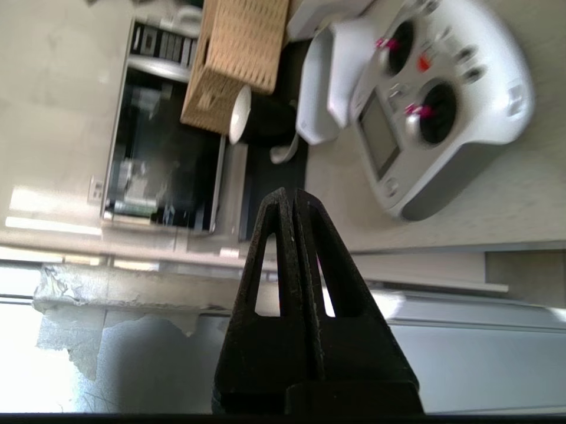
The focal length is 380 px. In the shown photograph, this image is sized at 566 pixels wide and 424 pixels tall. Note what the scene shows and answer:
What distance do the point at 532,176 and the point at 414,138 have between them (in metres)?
0.096

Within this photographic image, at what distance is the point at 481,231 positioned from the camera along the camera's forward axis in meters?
0.331

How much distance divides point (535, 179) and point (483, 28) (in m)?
0.127

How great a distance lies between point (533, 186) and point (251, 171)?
0.649 m

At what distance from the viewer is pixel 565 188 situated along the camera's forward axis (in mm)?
278

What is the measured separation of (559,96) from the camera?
292 millimetres

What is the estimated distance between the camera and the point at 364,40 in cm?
49.6

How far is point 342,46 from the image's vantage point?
19.66 inches

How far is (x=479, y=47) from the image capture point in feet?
1.005

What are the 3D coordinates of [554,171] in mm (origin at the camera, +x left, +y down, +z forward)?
(-195, -30, 287)

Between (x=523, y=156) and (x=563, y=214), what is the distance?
5.6 centimetres

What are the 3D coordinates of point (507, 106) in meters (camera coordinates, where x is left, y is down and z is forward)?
(-0.161, -0.076, 0.285)

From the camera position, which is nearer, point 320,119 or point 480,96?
point 480,96

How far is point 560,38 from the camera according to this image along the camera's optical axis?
0.300 meters

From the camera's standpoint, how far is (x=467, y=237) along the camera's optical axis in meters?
0.342

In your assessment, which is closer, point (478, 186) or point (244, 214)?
point (478, 186)

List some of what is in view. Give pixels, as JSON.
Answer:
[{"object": "microwave", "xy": [163, 146]}, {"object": "white remote controller", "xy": [434, 100]}, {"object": "wicker basket", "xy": [239, 53]}]

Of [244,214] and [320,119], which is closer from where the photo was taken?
[320,119]
